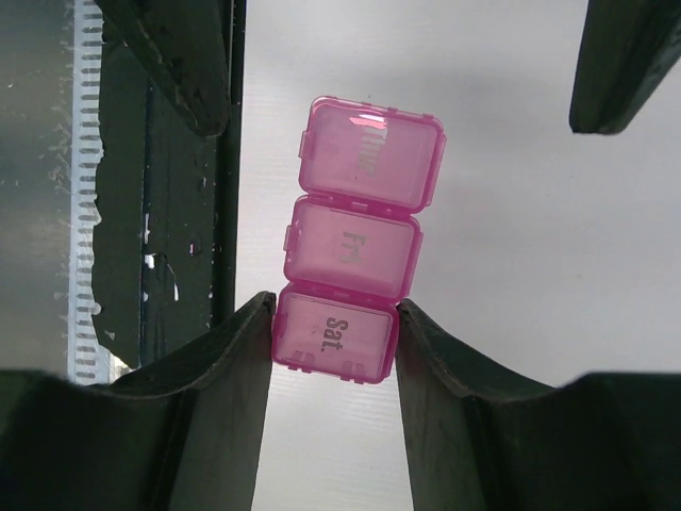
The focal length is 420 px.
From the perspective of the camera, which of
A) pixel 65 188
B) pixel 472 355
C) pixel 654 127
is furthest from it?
pixel 65 188

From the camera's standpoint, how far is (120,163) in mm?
336

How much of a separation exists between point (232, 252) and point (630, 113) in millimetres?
290

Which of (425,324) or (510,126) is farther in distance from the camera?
(510,126)

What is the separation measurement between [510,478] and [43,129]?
42.2cm

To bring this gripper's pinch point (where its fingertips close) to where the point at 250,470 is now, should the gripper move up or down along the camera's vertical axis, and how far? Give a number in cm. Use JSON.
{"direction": "down", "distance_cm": 3.9}

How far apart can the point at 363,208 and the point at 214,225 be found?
235mm

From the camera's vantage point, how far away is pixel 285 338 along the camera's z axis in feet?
0.442

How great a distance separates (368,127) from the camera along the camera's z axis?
4.62 inches

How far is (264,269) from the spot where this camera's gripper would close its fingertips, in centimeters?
18.7

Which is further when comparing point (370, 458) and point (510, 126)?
point (370, 458)

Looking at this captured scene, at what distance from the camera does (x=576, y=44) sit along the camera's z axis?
0.955 ft

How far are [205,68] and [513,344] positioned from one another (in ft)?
0.923

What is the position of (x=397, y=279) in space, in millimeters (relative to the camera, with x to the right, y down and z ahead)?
(17, 7, 127)

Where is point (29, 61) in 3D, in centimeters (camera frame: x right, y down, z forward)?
(-26.2, -16.2, 34.6)

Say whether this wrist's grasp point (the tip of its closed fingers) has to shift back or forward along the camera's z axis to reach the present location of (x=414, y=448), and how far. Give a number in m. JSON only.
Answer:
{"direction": "back", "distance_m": 0.045}

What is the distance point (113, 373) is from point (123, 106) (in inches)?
8.61

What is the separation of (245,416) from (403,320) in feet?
0.171

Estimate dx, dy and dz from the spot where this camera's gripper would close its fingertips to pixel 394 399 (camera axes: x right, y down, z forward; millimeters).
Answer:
(42, 92, 167)

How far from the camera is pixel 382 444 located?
12.54 inches

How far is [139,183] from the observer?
1.097 ft

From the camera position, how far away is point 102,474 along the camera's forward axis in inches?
1.93

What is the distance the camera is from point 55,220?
34.7cm

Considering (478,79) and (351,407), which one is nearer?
(478,79)

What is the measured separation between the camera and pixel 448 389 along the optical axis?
0.071 m

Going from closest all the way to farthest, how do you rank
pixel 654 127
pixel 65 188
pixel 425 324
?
pixel 425 324, pixel 654 127, pixel 65 188

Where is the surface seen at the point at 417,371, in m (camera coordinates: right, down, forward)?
(0.018, 0.028, 0.100)
